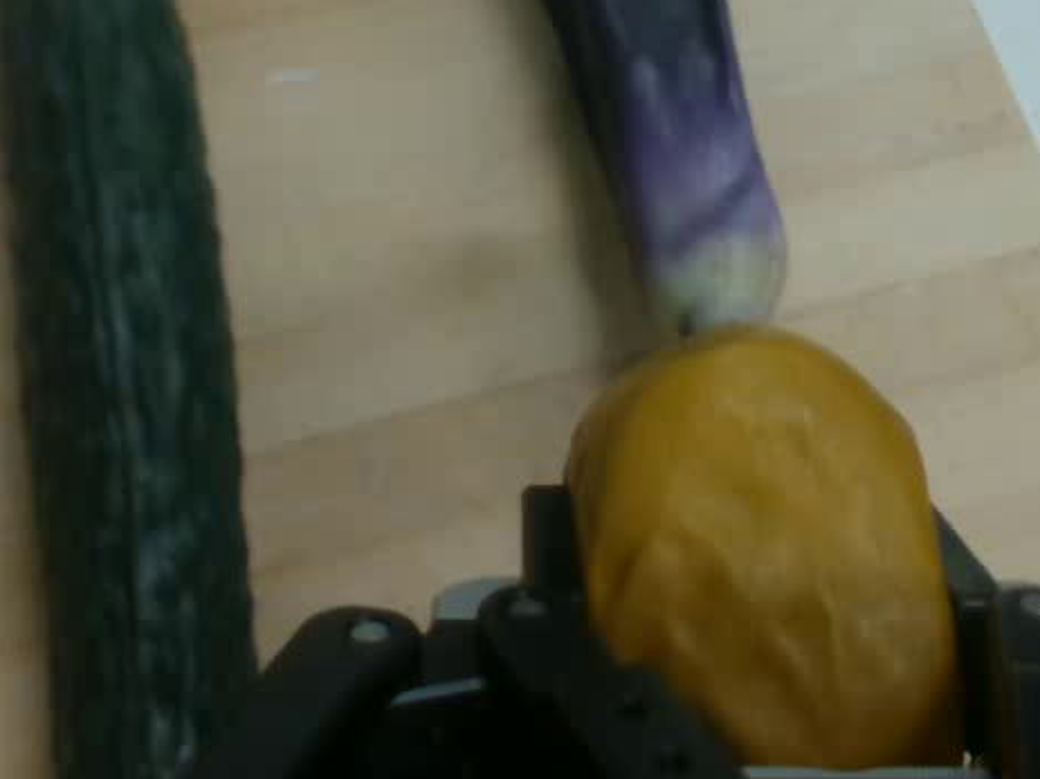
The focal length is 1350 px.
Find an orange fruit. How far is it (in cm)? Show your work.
Location: (764, 537)
Endpoints: (585, 584), (936, 530)
Size in the image = sqrt((936 - 585)^2 + (584 - 530)^2) = 355 px
True size: about 3.9 cm
Distance from the camera = focal length * true size / size in the image = 1350 * 3.9 / 355 = 14.8 cm
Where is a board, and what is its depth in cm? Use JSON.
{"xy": [412, 337], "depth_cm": 27.6}
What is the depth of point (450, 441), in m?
0.270
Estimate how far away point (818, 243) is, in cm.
28.4
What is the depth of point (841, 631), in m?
0.135
